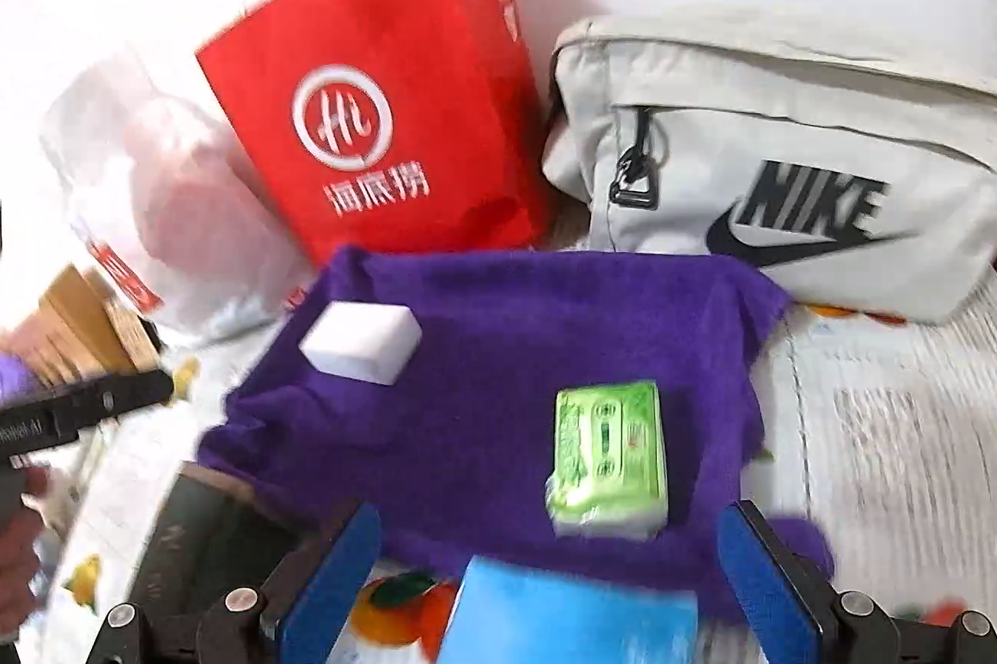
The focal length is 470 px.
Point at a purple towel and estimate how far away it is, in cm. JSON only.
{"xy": [453, 448], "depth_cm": 26.8}
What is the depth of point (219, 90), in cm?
25.5
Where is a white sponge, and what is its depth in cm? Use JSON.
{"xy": [358, 341], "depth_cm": 30.3}
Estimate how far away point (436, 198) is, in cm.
32.9
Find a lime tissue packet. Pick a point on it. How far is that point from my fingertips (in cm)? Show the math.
Where the fingertips would meet: pixel (553, 506), depth: about 12.9 cm
Lime tissue packet: pixel (609, 461), depth: about 21.1 cm
Ahead = object depth - fingertip depth = 21.1 - 12.9 = 8.2 cm
Right of the fingertips: about 2.6 cm
Down from the fingertips: about 0.2 cm
Distance = sqrt(ahead^2 + right^2 + down^2) = sqrt(8.2^2 + 2.6^2 + 0.2^2) = 8.6 cm
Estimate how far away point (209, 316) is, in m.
0.369
